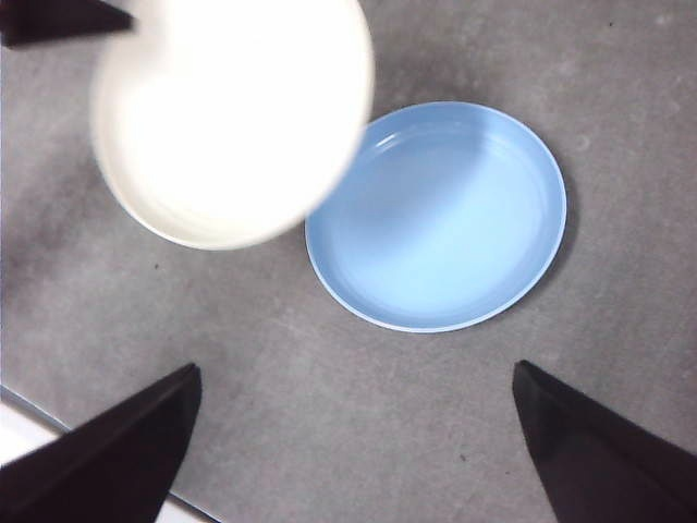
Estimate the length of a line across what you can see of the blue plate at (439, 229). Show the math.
True size ≈ 19.7 cm
Edge pixels: (375, 323), (510, 117)
Size in pixels = sqrt((510 - 375)^2 + (323 - 117)^2) = 246 px
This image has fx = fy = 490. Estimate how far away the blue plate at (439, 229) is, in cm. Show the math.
Depth = focal length * true size / size in pixels = 490 * 19.7 / 246 = 39.2 cm
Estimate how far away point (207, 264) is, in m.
0.444
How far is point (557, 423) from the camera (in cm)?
9.9
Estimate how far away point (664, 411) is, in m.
0.305
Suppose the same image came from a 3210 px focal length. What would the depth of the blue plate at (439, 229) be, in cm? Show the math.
Depth = focal length * true size / size in pixels = 3210 * 19.7 / 246 = 257.1 cm
